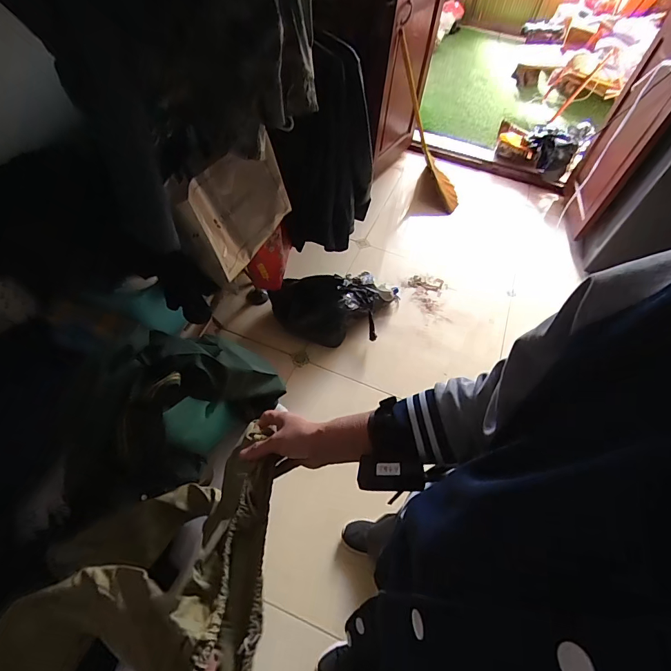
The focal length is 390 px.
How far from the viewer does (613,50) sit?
6.691ft

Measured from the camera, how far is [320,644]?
3.420ft

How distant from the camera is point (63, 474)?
801mm

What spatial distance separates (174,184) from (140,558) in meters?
0.864

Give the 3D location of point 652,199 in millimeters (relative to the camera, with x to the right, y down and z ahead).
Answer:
(1222, -526, 1494)

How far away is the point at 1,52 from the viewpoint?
762 mm

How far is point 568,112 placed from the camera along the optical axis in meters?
2.242

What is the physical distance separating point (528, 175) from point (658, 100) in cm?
76.3

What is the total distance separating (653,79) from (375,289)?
124.7cm

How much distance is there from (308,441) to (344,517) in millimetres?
856

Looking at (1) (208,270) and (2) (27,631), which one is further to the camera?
(1) (208,270)

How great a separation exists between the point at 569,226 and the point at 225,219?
1.676 metres

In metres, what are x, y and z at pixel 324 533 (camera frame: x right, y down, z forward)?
(-0.035, 0.608, 1.189)

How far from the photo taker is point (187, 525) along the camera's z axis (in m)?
0.822

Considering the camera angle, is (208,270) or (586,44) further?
(586,44)

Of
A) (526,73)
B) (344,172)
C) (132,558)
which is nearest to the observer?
(132,558)

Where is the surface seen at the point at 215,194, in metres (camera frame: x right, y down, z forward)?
(-0.329, -0.388, 1.063)

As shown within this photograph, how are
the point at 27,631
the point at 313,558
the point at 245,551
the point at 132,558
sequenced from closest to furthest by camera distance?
the point at 245,551 → the point at 27,631 → the point at 132,558 → the point at 313,558

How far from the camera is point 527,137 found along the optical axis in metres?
2.091

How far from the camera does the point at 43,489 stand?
809 millimetres

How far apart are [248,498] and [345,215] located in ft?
3.880

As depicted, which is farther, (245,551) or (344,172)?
(344,172)

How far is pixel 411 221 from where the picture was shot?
2278mm
